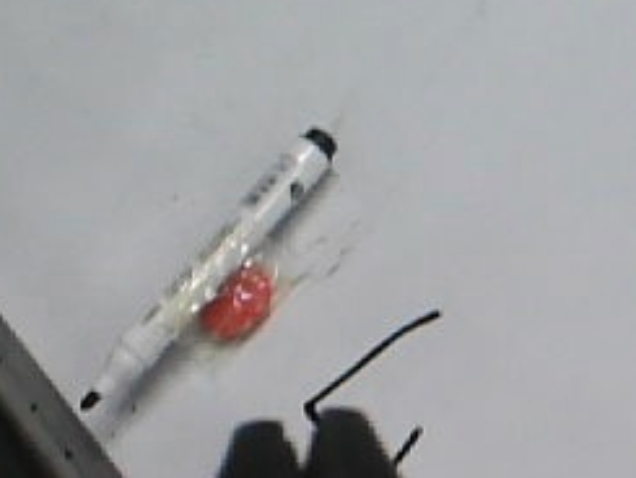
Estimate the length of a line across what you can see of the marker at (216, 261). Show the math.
True size: about 12.9 cm
Edge pixels: (82, 410), (328, 138)
Size in the image = sqrt((328 - 82)^2 + (410 - 138)^2) = 367 px
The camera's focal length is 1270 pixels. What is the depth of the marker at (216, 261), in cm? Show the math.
Depth = focal length * true size / size in the image = 1270 * 12.9 / 367 = 44.6 cm
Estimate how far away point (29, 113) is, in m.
0.575
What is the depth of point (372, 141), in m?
0.466
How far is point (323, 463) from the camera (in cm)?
9.9
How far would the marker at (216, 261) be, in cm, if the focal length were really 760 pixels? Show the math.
Depth = focal length * true size / size in the image = 760 * 12.9 / 367 = 26.7 cm
